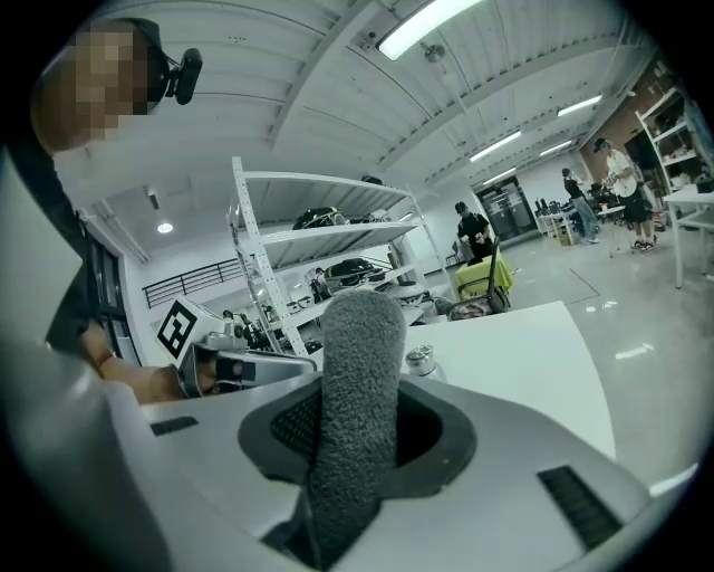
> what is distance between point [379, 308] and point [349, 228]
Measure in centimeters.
About 111.5cm.
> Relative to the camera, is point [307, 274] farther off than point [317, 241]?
Yes.
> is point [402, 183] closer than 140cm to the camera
No.
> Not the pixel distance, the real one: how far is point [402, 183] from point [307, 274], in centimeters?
About 422.5cm.
